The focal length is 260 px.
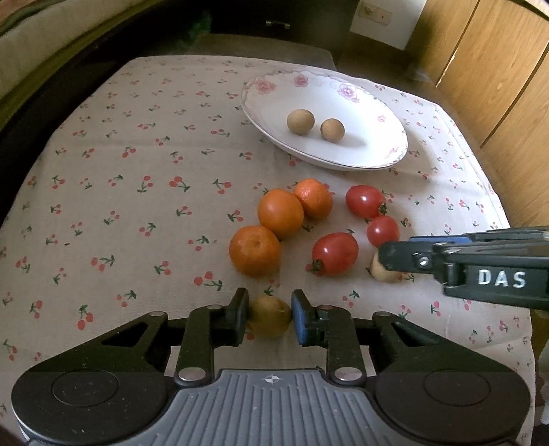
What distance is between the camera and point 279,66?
1.171 feet

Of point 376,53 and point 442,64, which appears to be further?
point 376,53

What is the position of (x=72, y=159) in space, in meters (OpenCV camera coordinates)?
(-0.197, -0.065, 0.198)

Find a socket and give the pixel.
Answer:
(373, 15)

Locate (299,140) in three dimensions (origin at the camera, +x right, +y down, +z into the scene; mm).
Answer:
(25, -83, 256)

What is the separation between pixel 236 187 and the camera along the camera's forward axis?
219 millimetres

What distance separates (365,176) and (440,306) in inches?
5.71

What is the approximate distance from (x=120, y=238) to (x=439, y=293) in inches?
10.52

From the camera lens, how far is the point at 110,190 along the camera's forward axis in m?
0.19

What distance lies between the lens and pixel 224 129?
0.26 meters

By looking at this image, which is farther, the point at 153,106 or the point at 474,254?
the point at 153,106

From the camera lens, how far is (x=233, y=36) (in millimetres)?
449

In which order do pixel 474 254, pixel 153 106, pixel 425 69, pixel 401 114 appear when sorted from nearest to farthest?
1. pixel 474 254
2. pixel 153 106
3. pixel 401 114
4. pixel 425 69

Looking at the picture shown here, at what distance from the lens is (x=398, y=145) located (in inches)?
9.87

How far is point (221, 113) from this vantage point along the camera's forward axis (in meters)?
0.27

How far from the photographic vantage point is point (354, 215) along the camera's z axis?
0.22 meters

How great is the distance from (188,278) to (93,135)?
193mm

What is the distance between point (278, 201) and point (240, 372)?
135 mm
